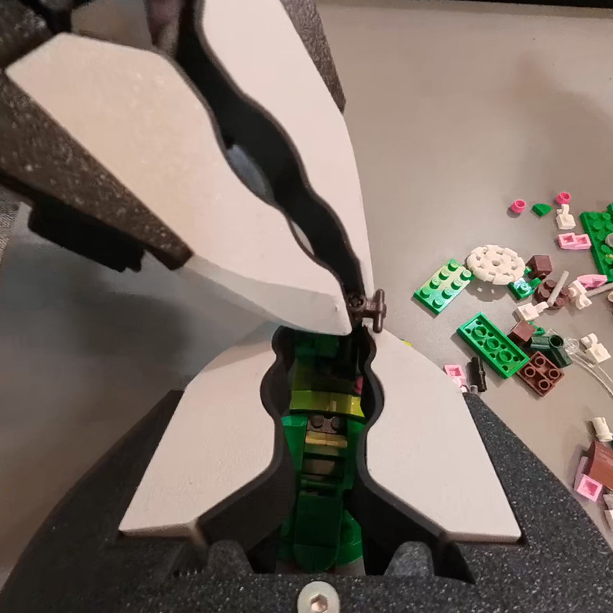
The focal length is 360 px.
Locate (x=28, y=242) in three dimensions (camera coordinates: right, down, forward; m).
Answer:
(-0.139, -0.029, 0.195)

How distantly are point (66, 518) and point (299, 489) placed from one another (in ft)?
0.262

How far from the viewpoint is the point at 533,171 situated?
0.236m

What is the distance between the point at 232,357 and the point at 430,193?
17.1 centimetres

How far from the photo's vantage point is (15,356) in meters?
0.163

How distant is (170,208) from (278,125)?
0.036m

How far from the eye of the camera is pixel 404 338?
0.173 meters

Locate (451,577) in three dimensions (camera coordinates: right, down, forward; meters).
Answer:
(0.025, 0.048, 0.056)

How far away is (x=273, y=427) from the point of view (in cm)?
7.9

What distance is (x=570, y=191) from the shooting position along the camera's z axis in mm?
228

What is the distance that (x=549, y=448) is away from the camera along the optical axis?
0.481 feet

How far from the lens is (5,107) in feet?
0.224

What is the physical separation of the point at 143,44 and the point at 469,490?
123 millimetres

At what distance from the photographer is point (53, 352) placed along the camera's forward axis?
164 mm

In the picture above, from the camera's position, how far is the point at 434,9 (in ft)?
1.073

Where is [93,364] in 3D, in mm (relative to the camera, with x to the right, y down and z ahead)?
(-93, 28, 162)
